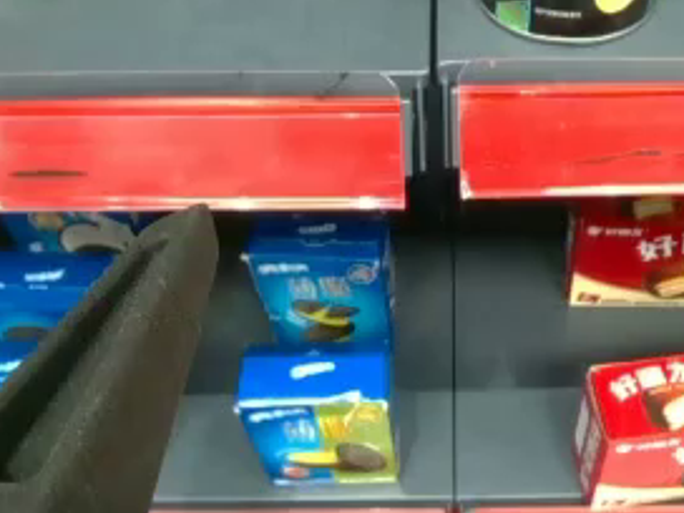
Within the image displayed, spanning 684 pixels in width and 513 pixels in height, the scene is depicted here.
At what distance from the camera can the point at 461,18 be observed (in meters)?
0.307

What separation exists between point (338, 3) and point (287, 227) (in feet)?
0.997

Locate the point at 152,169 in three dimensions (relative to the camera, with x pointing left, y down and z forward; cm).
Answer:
(6.8, -3.2, 31.8)

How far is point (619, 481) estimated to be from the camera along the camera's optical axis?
55.7cm

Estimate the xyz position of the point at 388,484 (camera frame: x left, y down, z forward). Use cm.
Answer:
(-3.7, 17.4, 63.2)

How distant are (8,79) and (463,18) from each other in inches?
6.46

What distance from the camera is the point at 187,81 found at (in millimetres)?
306

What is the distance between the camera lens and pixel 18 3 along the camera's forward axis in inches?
13.33

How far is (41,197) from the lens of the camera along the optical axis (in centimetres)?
32.8

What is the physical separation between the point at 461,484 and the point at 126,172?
0.405 metres

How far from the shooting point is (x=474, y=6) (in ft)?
1.020

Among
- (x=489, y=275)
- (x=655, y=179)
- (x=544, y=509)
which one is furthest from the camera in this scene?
(x=489, y=275)

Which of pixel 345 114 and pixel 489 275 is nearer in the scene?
pixel 345 114

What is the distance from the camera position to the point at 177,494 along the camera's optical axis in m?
0.644

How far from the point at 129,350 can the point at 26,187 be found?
9.78 inches

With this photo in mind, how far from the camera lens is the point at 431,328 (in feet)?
2.334

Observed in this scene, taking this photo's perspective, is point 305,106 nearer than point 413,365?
Yes

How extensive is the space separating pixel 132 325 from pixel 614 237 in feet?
1.913

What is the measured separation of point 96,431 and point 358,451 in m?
0.519

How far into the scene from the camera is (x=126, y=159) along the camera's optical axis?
31.7 cm

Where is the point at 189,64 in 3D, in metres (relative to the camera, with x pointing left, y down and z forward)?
(0.053, -0.069, 0.307)

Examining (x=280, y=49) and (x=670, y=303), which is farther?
(x=670, y=303)

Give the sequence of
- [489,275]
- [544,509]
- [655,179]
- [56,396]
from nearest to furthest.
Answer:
[56,396] < [655,179] < [544,509] < [489,275]
